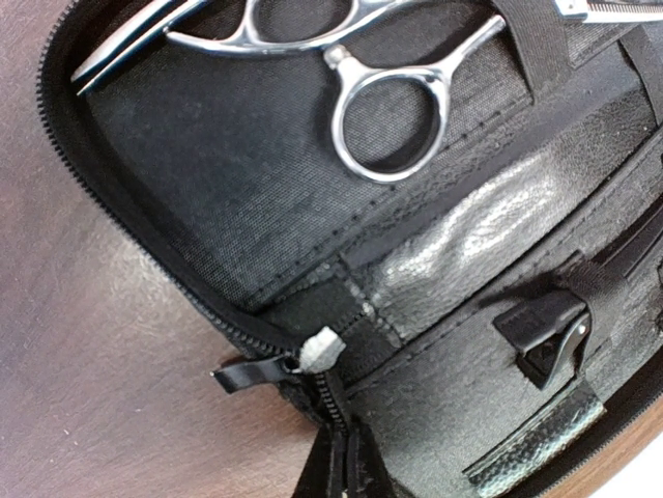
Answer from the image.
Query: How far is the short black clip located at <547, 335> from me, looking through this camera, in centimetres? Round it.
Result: Estimated at 8 cm.
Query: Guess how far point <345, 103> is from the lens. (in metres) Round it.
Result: Depth: 0.07 m.
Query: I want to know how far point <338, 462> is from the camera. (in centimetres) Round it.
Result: It's roughly 7 cm from the lens.
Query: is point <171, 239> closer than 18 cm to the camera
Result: yes
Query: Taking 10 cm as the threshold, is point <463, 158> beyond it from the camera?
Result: no
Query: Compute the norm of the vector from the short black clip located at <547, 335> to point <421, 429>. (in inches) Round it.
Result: 2 in
